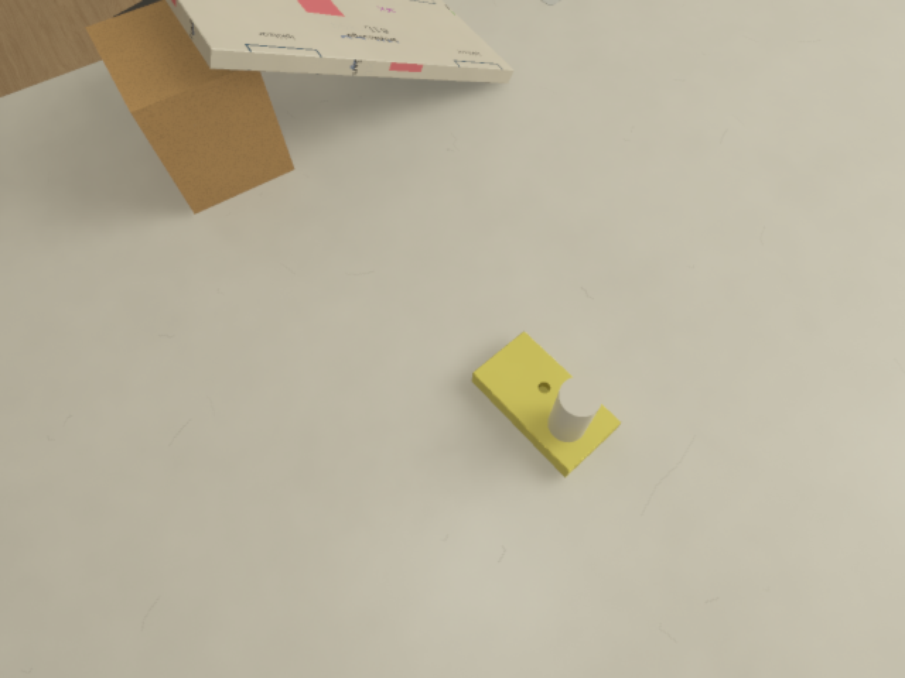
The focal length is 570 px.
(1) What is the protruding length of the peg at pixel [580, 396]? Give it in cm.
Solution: About 3.6 centimetres.
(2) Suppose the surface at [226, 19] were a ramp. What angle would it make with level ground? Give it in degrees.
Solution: About 26 degrees.
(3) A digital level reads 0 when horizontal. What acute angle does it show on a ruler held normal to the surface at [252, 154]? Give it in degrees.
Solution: About 0 degrees.
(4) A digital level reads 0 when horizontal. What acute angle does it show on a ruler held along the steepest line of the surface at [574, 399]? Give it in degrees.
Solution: About 0 degrees.
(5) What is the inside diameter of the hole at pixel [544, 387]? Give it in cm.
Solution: About 0.6 centimetres.
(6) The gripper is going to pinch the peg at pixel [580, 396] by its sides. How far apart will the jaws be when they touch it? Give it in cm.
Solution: About 1.9 centimetres.
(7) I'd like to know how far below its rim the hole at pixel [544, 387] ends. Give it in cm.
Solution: About 0.6 centimetres.
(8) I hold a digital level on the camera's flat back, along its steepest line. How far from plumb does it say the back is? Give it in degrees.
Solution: About 62 degrees.
